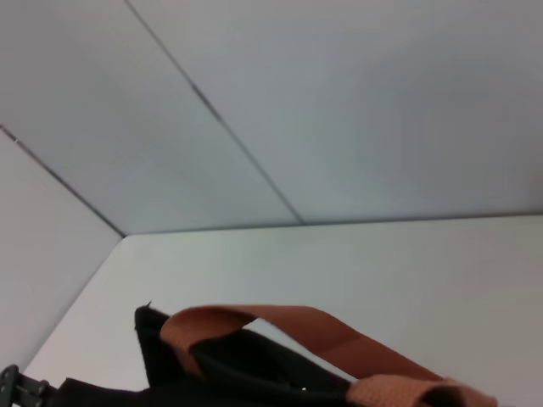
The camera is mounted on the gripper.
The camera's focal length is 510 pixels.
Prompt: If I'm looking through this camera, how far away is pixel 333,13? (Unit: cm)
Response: Approx. 36.8 cm.

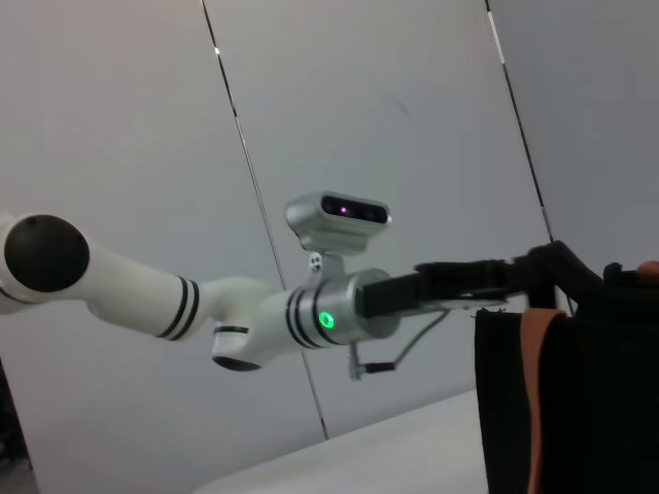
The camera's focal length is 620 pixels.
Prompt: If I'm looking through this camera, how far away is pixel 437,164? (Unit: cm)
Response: Approx. 91.8 cm.

